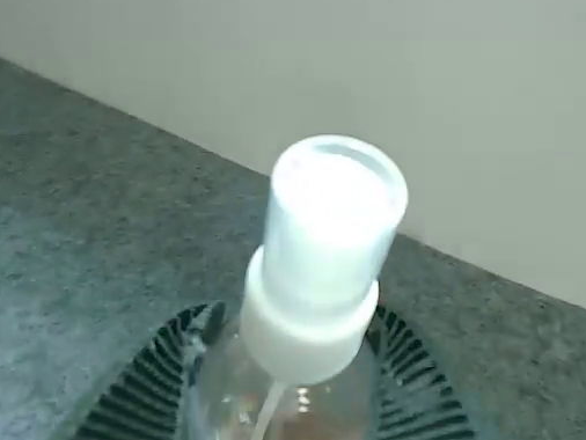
nearer the camera? the spot at (365,16) or the spot at (178,380)
The spot at (178,380)
What's the camera depth reading for the spot at (341,80)?
30 centimeters
Is the spot at (492,206) nearer the camera than the spot at (251,191), or is it the reverse?
The spot at (492,206)
What's the z-distance of the spot at (265,361) from the camera?
10 centimeters
